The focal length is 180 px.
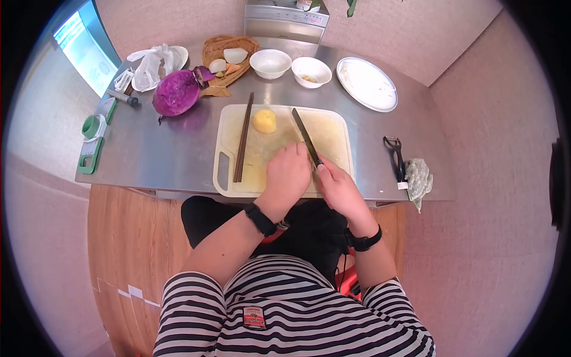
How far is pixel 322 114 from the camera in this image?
1.528ft

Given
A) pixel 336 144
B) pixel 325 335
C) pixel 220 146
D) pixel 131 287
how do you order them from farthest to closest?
1. pixel 131 287
2. pixel 336 144
3. pixel 220 146
4. pixel 325 335

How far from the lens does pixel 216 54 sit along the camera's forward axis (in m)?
0.468

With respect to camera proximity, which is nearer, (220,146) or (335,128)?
(220,146)

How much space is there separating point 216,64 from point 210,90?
3.25 inches

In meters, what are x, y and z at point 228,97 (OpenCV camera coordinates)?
(-0.156, -0.235, 0.440)

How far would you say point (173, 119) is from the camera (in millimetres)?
417

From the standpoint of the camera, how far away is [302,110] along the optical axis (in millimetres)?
463

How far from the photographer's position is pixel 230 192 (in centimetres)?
38.3

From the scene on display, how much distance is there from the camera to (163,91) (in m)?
0.314

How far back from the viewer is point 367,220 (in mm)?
320

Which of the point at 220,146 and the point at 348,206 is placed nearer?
the point at 348,206

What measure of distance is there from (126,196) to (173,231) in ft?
1.709

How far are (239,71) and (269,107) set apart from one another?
6.41 inches

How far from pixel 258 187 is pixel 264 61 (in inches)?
15.32

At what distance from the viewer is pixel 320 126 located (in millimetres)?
457

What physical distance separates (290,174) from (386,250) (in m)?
0.262

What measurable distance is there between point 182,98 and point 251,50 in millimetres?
309

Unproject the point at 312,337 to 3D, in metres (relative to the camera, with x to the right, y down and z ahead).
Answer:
(0.039, 0.227, 0.195)

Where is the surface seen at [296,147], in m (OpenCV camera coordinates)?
(0.023, -0.077, 0.384)

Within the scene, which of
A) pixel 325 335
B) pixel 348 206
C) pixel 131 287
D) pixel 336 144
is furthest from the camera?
pixel 131 287

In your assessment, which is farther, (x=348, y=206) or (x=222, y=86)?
(x=222, y=86)

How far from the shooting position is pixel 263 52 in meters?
0.446
